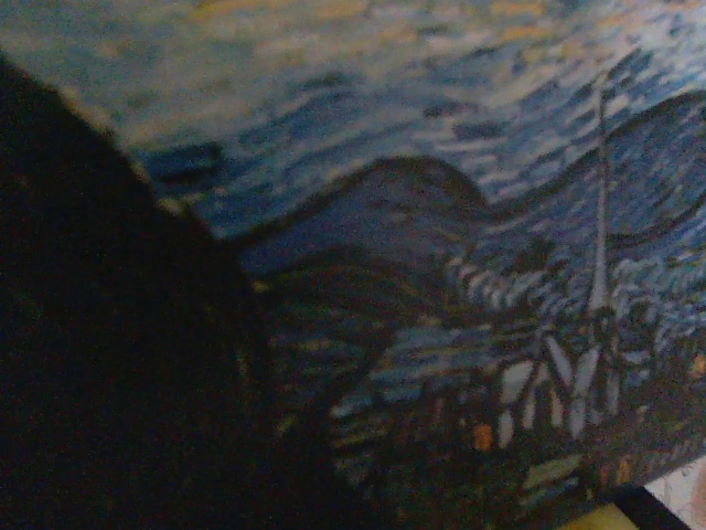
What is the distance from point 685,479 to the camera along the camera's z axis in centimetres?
20.5
